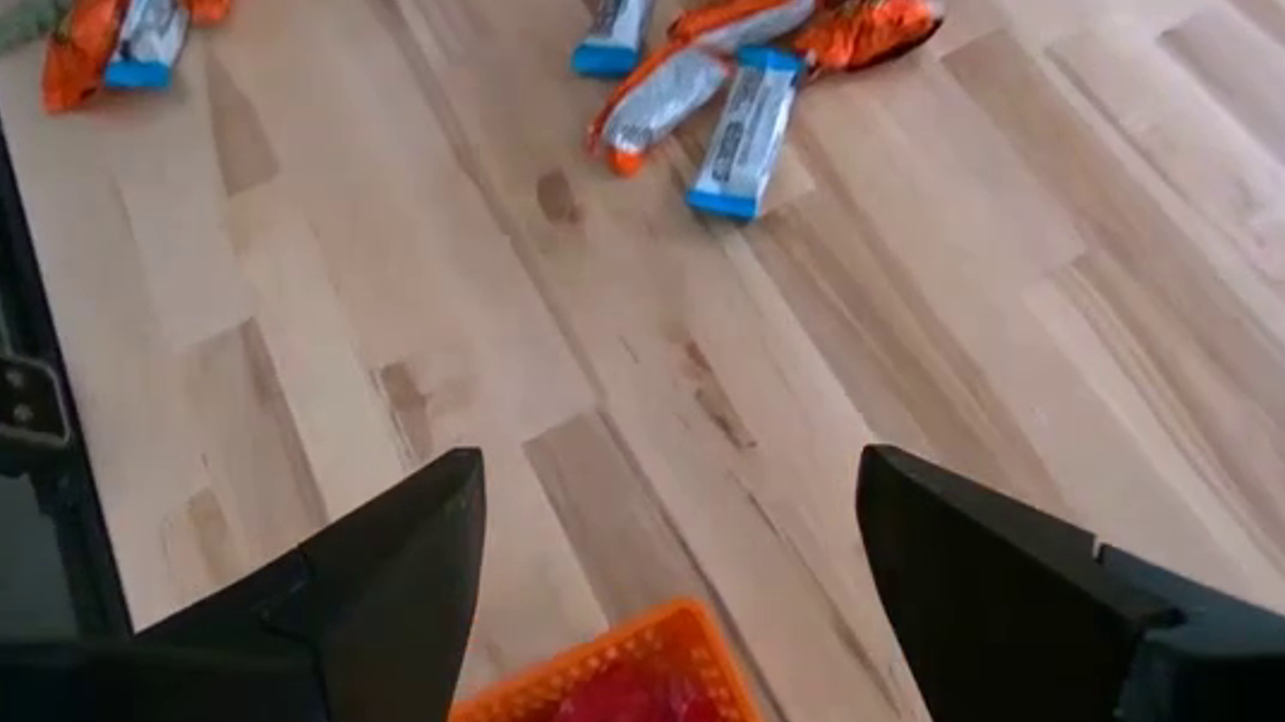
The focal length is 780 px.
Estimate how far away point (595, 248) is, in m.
0.367
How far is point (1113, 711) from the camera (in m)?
0.060
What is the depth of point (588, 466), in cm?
33.2
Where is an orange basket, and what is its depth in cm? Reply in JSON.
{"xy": [672, 641], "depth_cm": 27.3}
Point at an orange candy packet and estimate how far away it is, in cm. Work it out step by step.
Position in the image: (873, 29)
Edges: (798, 54), (937, 7)
Span in pixels = √((937 - 798)² + (54 - 7)²) = 147 px
Real span ≈ 7.0 cm
Depth = focal length × real span / span in pixels = 780 × 7.0 / 147 = 37.1 cm
